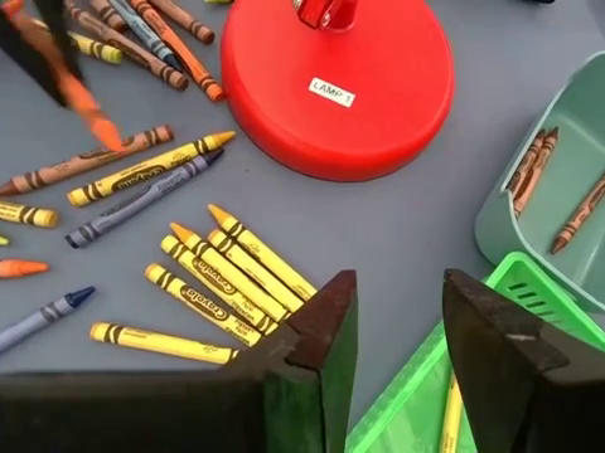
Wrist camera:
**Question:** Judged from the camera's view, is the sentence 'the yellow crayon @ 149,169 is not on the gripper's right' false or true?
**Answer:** true

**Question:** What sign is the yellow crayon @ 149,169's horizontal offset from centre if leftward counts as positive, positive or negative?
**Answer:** positive

